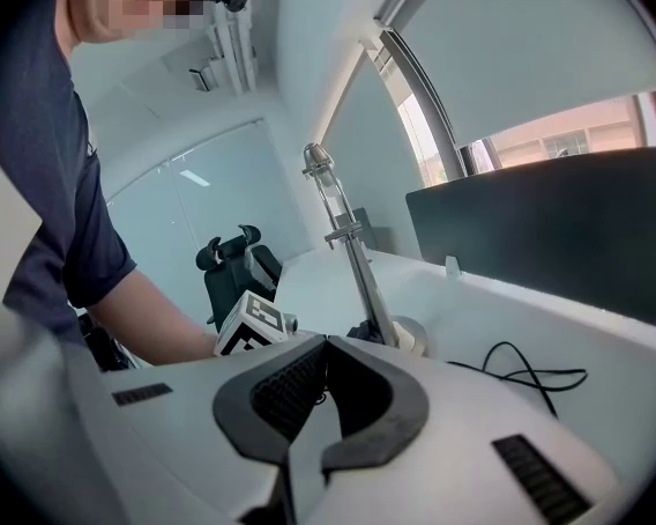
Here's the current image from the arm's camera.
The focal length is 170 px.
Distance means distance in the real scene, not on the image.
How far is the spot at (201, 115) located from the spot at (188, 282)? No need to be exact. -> ~203 cm
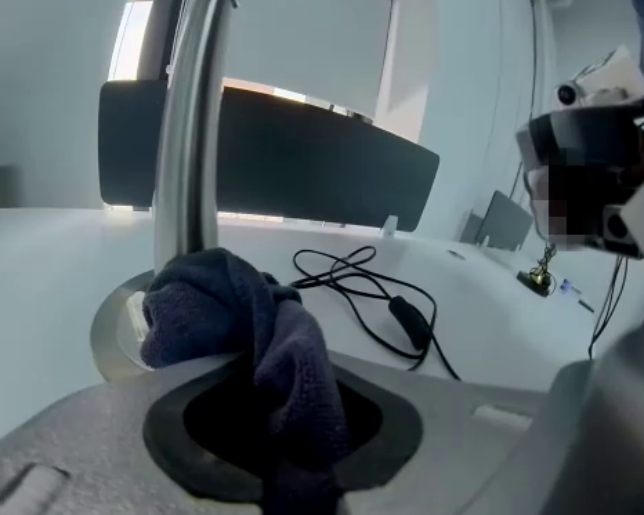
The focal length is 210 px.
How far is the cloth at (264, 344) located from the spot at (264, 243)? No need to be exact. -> ~28 cm
